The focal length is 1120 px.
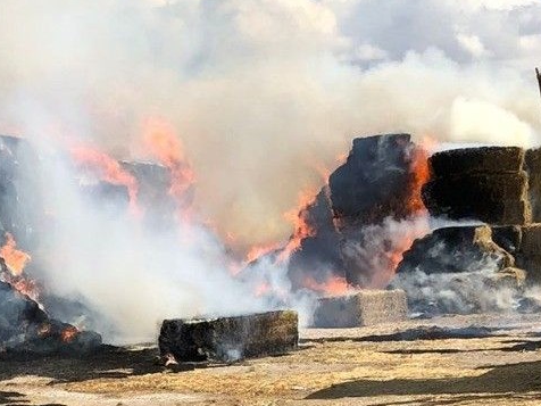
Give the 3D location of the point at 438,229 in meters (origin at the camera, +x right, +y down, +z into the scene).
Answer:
(4.60, 0.71, 31.33)

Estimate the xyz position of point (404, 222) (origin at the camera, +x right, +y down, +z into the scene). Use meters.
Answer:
(3.95, 0.57, 33.71)

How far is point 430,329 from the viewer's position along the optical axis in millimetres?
23520

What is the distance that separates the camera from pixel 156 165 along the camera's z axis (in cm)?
3849

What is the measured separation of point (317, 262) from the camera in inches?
1393

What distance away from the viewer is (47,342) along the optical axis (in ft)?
69.0

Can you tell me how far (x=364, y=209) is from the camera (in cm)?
3463

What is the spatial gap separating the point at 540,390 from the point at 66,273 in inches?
786

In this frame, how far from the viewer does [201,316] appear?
19.1 meters

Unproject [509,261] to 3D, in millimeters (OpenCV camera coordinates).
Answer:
(6203, 1498, 29752)

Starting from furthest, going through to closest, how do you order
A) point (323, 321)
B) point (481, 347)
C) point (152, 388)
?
point (323, 321) → point (481, 347) → point (152, 388)

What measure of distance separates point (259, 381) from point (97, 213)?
20091 millimetres

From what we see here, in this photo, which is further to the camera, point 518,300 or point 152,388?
point 518,300

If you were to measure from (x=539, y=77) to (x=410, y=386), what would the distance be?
4135 millimetres

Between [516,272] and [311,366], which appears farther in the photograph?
[516,272]

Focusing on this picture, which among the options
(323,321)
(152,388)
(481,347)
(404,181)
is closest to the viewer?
(152,388)

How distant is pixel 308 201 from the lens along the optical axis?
3721 centimetres

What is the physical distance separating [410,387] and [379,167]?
20.9m

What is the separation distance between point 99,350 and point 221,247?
17.9m

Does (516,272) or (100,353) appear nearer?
(100,353)

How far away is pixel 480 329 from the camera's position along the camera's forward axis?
74.1 ft

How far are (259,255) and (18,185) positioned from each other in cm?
993

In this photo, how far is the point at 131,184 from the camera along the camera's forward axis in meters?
37.2
